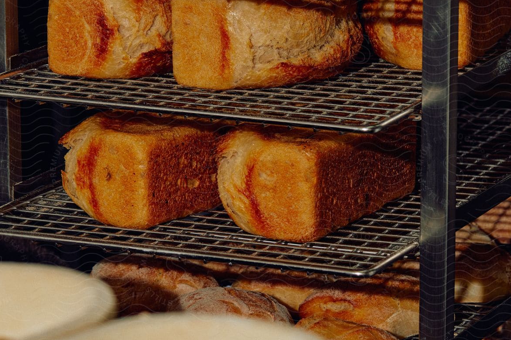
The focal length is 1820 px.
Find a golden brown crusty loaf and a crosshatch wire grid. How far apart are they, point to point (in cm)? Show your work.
Golden brown crusty loaf: at (311, 178), depth: about 166.3 cm
Crosshatch wire grid: at (260, 105), depth: about 165.4 cm
Offset across the image: about 8.1 cm
Depth offset = 166.3 - 165.4 = 0.9 cm
Total distance = sqrt(offset across the image^2 + depth offset^2) = sqrt(8.1^2 + 0.9^2) = 8.1 cm
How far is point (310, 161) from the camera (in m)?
1.67
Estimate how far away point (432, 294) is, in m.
1.60
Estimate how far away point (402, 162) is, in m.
1.78
